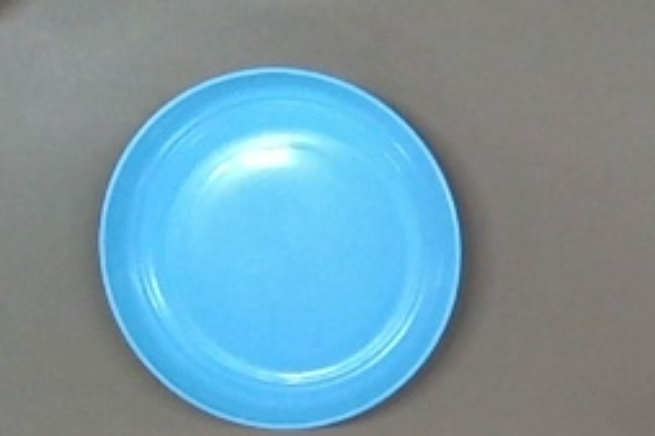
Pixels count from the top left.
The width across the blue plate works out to 199mm.
